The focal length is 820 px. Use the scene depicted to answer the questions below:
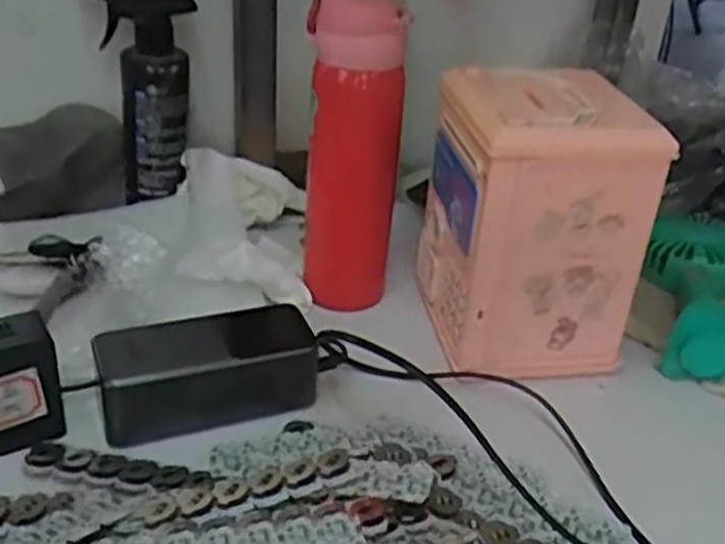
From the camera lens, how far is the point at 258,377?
0.510 meters

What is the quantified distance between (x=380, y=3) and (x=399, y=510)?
0.329m

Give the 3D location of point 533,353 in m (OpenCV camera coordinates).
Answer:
(0.119, 0.057, 0.569)

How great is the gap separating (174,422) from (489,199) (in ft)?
0.764

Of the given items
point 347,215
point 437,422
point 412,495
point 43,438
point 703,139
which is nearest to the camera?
point 412,495

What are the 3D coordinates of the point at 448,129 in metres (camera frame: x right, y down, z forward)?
(0.059, -0.098, 0.565)

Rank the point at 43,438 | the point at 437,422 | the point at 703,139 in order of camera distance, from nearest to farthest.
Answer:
the point at 43,438, the point at 437,422, the point at 703,139

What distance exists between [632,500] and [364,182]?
0.278 m

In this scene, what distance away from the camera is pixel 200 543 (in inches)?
15.09

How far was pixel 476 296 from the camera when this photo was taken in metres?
0.541

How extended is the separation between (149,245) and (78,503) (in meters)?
0.150

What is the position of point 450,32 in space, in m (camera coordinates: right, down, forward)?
(0.089, -0.242, 0.822)

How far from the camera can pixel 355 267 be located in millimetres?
631

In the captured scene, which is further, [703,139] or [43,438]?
[703,139]

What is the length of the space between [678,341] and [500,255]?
0.155 m

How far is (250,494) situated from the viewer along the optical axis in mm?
425

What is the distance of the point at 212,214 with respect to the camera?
0.642m

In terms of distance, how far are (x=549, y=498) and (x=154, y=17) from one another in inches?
19.57

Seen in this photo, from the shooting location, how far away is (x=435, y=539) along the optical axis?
405 millimetres

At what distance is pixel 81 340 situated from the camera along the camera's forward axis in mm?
523

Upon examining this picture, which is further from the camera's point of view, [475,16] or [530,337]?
[475,16]

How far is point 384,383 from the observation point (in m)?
0.564
